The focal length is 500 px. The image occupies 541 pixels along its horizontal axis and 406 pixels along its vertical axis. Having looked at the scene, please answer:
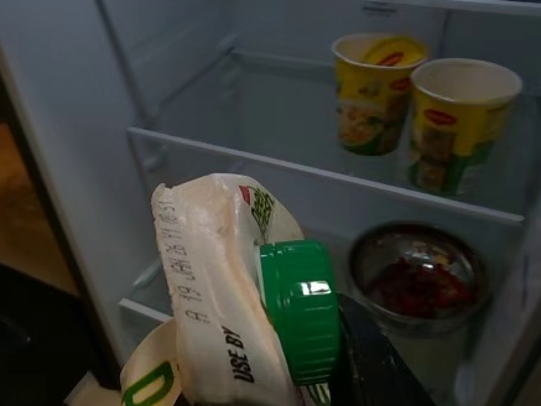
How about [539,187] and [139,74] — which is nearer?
[539,187]

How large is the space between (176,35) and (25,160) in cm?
25.1

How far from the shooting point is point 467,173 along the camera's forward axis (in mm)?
457

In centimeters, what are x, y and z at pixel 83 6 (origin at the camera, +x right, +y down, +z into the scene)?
(-19.5, -20.5, 52.1)

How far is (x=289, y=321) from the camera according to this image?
7.9 cm

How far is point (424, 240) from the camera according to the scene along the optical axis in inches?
25.21

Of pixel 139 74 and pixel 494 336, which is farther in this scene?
pixel 139 74

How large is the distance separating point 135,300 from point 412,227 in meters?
0.388

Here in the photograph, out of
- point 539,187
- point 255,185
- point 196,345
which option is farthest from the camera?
point 539,187

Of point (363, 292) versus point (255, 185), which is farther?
point (363, 292)

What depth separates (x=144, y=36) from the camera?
60.0cm

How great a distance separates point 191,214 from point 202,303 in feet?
0.076

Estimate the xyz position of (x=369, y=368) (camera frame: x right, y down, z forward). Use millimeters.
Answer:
(15, 25, 75)

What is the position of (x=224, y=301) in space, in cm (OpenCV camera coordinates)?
(-0.7, 1.5, 7.4)

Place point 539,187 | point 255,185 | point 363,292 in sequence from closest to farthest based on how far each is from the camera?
point 255,185 < point 539,187 < point 363,292

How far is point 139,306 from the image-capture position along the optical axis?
2.191 feet

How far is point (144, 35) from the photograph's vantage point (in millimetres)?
600

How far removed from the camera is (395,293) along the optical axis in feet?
2.052

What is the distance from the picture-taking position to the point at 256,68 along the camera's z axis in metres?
0.767

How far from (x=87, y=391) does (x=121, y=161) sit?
487 millimetres

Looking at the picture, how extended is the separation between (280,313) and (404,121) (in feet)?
1.525

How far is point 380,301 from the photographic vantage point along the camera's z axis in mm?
617

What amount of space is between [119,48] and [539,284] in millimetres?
484
